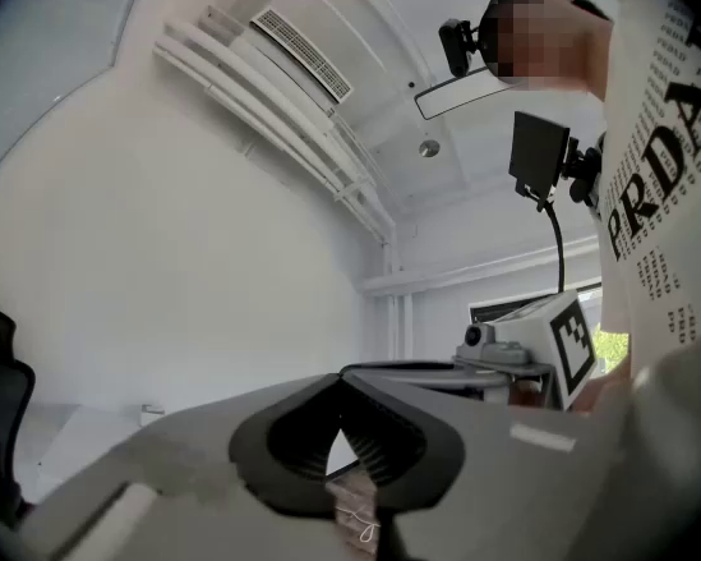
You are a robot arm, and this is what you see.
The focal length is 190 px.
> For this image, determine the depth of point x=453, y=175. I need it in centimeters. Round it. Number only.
226
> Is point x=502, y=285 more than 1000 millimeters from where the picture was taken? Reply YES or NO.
YES.
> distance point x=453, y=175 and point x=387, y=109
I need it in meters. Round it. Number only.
1.26
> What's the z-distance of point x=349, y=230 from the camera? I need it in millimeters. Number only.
2472
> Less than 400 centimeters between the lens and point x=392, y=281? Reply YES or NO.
YES.
